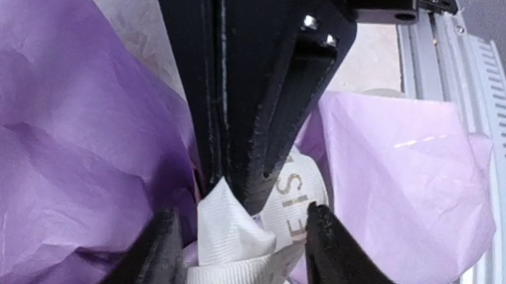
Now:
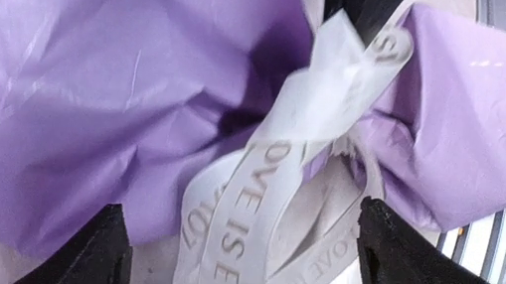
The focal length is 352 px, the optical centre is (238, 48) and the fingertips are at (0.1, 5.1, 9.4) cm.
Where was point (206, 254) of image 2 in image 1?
out of view
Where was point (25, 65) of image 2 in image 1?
out of view
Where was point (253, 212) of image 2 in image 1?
out of view
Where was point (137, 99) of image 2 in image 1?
[9, 270]
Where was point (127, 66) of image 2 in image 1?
out of view
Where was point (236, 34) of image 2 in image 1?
[121, 161]
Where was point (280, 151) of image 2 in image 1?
out of view
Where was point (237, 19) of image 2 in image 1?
[119, 145]
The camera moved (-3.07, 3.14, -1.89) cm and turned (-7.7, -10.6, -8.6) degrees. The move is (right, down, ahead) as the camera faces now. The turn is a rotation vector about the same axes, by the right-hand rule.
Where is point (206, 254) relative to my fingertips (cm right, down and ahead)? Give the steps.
Match in image 1: out of view, so can't triangulate
Depth by eye ~ 10.1 cm
Right of the camera ~ -1.0 cm
Down from the camera ~ 6.7 cm
From the fingertips = (right, down, depth) - fingertips = (-1.0, 6.7, 10.1) - (0.1, 5.1, 9.4) = (-1.1, 1.6, 0.7) cm
Between the fingers? maybe
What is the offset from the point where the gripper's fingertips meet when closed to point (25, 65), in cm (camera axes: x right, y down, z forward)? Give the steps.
Match in image 1: out of view, so can't triangulate
Depth by eye ~ 10.9 cm
Right of the camera ~ -7.6 cm
Down from the camera ~ 0.6 cm
From the fingertips = (right, down, depth) - fingertips = (-7.6, 0.6, 10.9) - (0.1, 5.1, 9.4) = (-7.7, -4.5, 1.5) cm
Between the fingers? no
